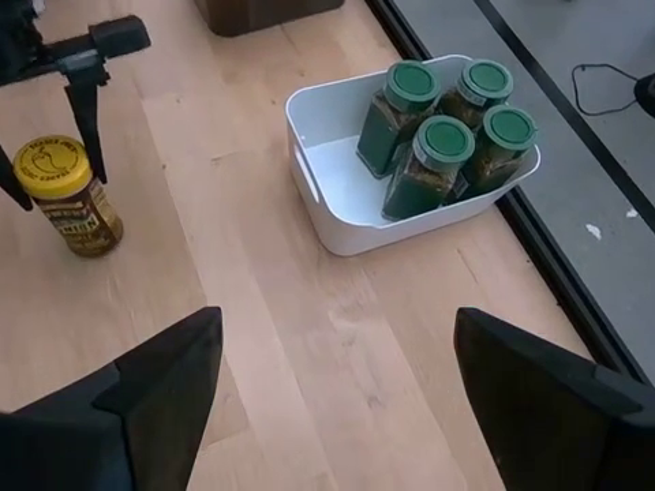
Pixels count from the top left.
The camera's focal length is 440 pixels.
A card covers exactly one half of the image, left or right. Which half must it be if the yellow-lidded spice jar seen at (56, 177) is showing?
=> right
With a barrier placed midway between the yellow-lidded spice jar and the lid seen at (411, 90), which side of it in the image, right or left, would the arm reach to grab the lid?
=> right
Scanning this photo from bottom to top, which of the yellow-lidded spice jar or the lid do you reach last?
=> the lid
